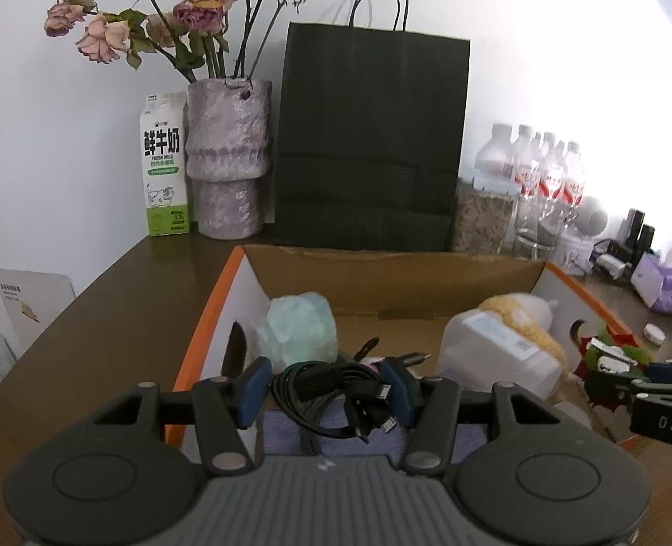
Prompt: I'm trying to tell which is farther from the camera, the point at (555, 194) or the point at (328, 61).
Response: the point at (555, 194)

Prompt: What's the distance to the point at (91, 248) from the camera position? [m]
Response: 0.604 meters

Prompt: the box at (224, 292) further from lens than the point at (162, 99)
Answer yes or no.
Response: no

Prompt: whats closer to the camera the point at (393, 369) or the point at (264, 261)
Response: the point at (393, 369)

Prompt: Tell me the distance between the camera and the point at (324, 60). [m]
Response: 0.377 meters

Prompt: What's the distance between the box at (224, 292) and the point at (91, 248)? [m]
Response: 0.618 meters

